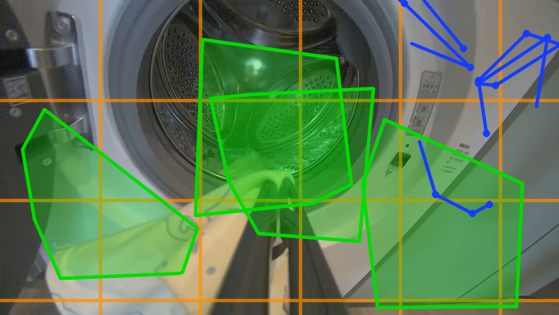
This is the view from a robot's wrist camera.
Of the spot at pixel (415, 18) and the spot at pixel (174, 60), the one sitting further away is the spot at pixel (174, 60).
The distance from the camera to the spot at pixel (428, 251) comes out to 16.8 inches.
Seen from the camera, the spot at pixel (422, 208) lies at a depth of 13.6 inches.
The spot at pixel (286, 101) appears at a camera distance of 23.3 inches.
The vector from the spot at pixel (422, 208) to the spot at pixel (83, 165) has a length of 19.5 inches.
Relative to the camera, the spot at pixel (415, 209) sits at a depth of 13.5 inches.
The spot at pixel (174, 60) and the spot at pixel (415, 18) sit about 19.6 inches from each other.
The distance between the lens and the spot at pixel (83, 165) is 10.4 inches.
